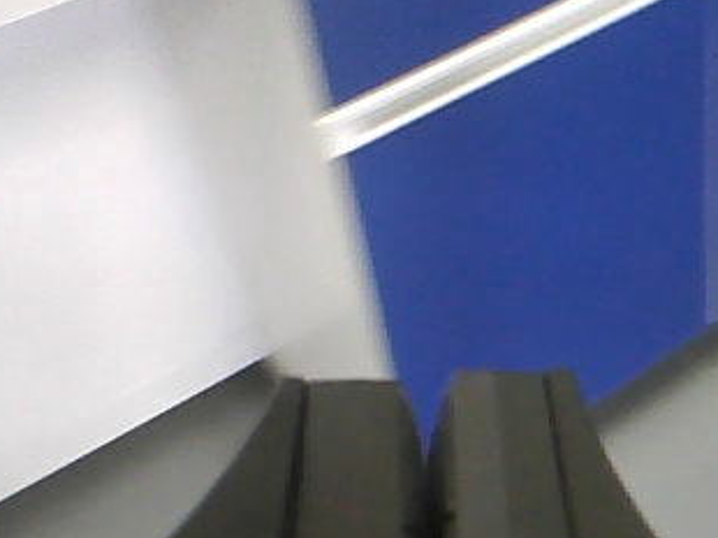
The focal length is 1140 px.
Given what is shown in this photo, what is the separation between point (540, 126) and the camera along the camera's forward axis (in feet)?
2.963

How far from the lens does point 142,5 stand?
1062 millimetres

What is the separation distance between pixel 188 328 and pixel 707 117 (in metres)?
0.617

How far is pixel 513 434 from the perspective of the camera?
0.104m

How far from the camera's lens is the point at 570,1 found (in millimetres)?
852

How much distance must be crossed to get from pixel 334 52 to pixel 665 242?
1.498ft

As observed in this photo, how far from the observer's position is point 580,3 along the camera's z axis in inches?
33.73

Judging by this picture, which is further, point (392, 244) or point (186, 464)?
point (186, 464)

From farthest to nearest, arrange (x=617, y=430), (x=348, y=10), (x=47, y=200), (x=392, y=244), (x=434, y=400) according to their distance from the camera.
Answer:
(x=617, y=430)
(x=47, y=200)
(x=434, y=400)
(x=392, y=244)
(x=348, y=10)

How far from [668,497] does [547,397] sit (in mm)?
1109

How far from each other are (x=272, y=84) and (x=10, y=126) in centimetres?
33.9

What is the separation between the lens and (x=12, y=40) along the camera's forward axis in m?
1.028

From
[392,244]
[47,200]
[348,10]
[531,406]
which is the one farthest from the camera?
[47,200]

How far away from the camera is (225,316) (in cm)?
132.6

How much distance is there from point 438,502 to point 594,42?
0.832 meters

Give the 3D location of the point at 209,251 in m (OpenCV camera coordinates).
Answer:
(-0.161, -0.019, 1.264)

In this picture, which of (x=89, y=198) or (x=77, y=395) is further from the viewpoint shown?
(x=77, y=395)

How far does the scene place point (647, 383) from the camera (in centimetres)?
125.4

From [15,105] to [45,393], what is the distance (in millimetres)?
341

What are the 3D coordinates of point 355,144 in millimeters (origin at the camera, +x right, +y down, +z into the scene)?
(-2, -88, 816)

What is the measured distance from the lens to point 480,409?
107 mm

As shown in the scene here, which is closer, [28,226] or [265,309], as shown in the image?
[28,226]

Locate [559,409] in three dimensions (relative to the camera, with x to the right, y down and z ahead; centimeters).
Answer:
(1.9, 1.3, 10.9)
